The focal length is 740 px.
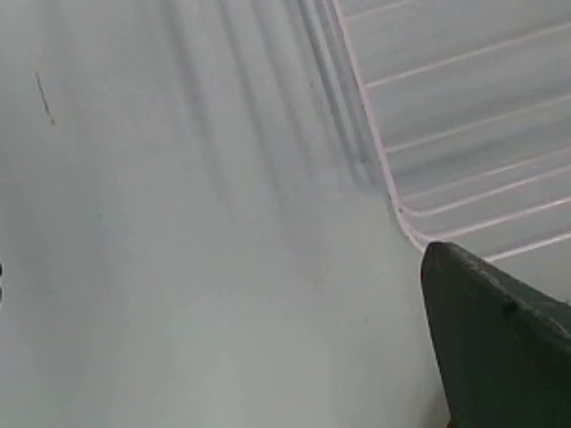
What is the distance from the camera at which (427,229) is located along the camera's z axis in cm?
34.2

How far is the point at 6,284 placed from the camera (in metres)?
0.324

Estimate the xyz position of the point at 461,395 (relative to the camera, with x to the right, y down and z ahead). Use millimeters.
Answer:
(30, 31, 132)

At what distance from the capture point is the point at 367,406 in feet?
1.127

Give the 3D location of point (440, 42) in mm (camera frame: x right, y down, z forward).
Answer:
(70, -79, 337)

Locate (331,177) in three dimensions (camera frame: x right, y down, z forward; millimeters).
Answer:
(20, -18, 336)

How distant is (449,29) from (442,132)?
0.047 m

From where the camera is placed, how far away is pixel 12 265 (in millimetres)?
324

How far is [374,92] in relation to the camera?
33.6 cm

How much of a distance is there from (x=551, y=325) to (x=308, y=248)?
23.6 cm

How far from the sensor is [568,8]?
0.342 metres

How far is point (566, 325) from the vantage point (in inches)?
4.00

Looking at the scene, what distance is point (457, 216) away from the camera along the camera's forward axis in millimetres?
343

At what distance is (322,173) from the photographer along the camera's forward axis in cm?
33.5

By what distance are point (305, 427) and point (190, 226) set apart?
10.5cm

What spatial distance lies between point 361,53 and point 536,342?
0.251 m

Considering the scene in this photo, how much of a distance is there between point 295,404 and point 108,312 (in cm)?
9.5

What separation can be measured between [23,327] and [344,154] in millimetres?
165
